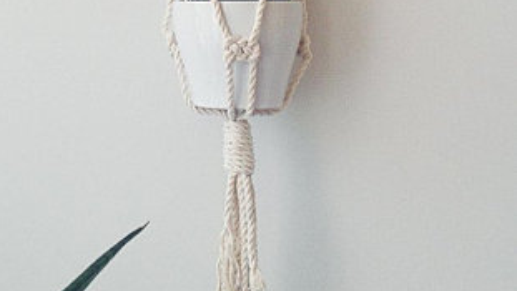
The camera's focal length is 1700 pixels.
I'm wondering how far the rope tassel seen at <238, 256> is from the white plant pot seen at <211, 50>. 0.21 m
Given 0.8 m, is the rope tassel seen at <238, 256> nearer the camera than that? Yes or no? no
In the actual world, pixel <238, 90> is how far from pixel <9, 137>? 0.25 m
